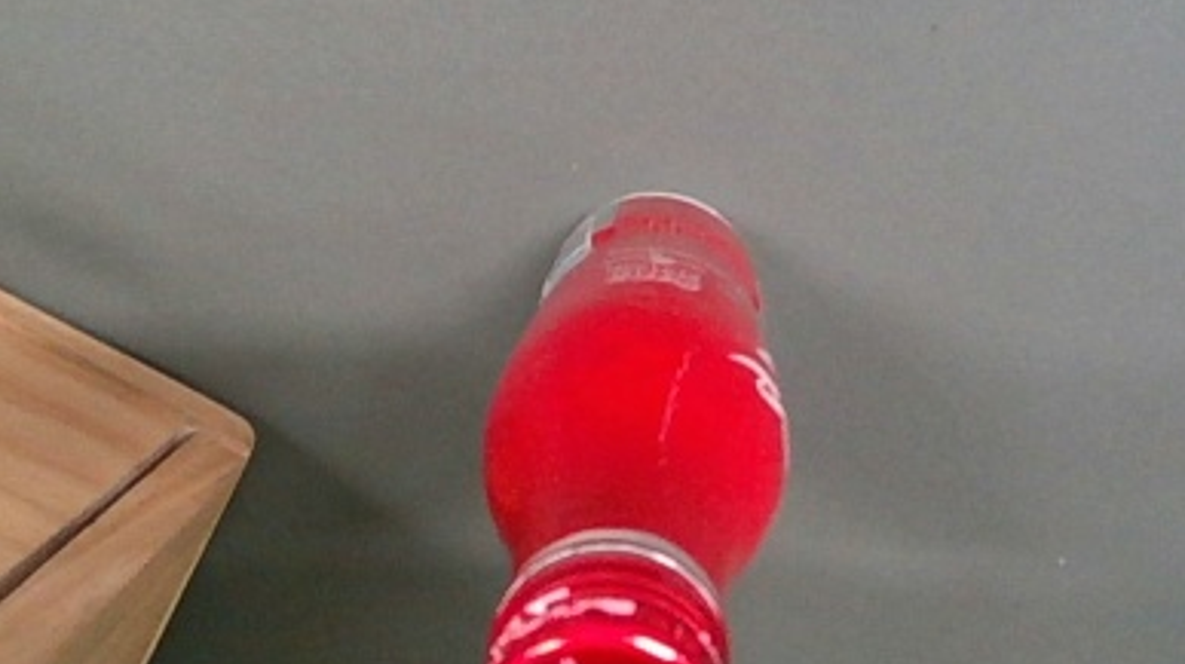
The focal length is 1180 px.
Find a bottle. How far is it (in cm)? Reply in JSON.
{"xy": [638, 436], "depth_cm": 17.2}
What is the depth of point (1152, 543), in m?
0.320
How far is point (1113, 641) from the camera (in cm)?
32.9
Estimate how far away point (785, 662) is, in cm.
33.2
